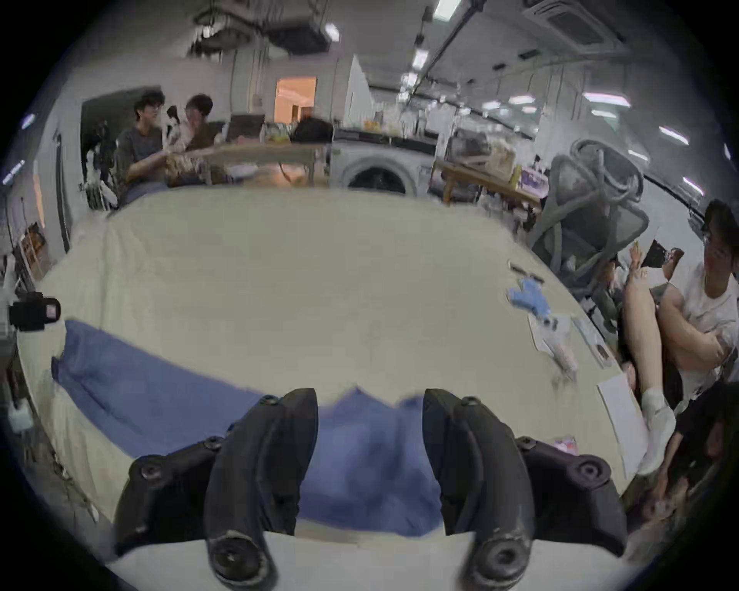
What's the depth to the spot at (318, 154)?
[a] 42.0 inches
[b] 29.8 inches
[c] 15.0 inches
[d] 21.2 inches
[a] 42.0 inches
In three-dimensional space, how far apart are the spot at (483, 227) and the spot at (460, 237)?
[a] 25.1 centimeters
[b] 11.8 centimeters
[a] 25.1 centimeters
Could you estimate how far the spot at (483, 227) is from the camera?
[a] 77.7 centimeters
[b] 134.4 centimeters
[a] 77.7 centimeters
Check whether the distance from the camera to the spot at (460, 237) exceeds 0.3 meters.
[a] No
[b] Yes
[b] Yes
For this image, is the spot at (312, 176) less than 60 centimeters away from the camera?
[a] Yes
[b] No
[b] No
